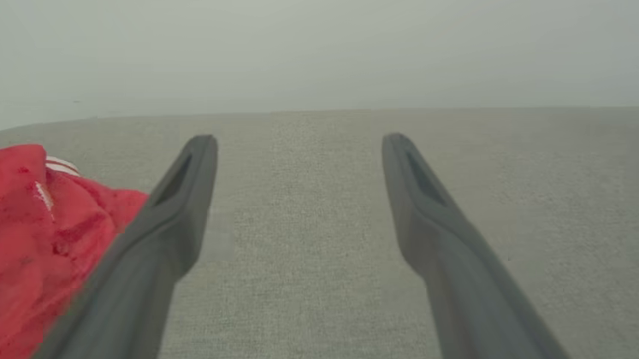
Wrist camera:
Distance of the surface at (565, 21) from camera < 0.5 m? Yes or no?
No.
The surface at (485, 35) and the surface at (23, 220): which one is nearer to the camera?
The surface at (23, 220).
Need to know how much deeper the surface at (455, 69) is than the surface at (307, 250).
Roughly 0.382 m.
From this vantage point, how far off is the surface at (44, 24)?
Roughly 0.590 m.
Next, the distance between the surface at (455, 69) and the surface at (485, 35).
Roughly 0.071 m.
